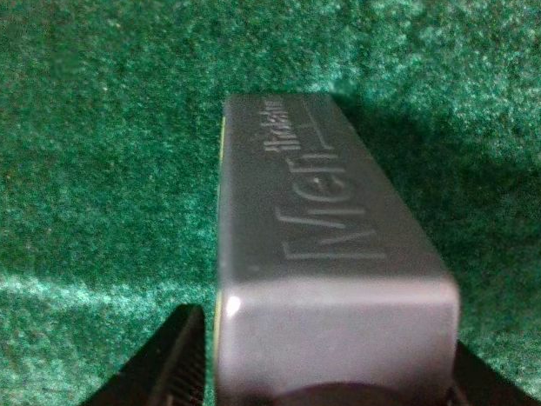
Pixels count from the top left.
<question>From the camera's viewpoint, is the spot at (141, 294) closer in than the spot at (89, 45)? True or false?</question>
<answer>False.</answer>
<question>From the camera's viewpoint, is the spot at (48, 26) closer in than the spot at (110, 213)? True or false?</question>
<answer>True.</answer>
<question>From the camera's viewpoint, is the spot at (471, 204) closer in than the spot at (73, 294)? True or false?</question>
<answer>True.</answer>
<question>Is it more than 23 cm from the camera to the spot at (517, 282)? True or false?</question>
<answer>False.</answer>
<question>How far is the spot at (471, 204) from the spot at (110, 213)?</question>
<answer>12.3 cm.</answer>
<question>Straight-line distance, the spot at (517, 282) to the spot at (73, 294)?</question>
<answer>16.3 cm.</answer>
